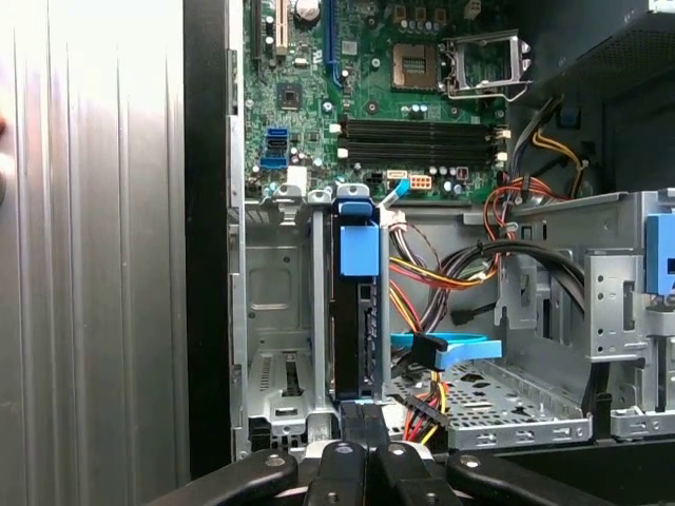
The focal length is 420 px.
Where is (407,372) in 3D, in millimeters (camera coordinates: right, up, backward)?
(54, -88, -322)

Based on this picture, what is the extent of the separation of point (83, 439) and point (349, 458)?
0.346 metres

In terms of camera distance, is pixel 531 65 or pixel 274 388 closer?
pixel 274 388

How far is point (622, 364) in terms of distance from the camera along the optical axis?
25.2cm

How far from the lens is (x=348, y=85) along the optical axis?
0.358m

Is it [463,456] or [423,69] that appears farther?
[423,69]

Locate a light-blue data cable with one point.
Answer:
(449,350)

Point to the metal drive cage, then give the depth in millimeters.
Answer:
[276,316], 368 millimeters

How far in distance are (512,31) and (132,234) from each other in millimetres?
371

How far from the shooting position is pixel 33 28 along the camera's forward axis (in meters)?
0.342

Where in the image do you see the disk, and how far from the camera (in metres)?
[358, 305], 0.225 metres

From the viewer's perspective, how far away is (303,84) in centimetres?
35.3

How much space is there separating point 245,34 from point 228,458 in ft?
1.050

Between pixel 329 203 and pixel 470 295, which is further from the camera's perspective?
pixel 470 295

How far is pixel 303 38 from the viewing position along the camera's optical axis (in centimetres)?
35.3

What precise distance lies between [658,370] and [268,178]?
0.299m

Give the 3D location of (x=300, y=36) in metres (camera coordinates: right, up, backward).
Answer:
(-0.032, 0.189, -0.352)

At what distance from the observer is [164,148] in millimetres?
358

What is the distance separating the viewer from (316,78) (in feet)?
1.163

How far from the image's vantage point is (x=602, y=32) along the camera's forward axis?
0.902 feet
